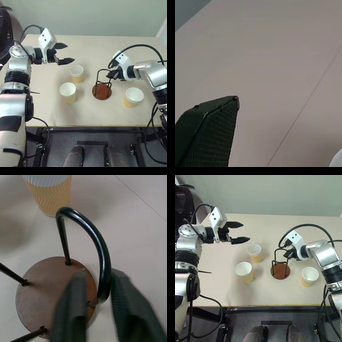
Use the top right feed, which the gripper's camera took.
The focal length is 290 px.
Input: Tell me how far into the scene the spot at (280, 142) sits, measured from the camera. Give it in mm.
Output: 316
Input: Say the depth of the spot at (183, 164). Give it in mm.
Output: 65
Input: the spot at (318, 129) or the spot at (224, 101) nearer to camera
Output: spot at (224, 101)
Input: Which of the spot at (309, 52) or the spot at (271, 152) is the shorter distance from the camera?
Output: spot at (271, 152)
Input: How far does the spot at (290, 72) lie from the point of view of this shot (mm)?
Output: 391
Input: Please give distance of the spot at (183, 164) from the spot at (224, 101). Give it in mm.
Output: 32
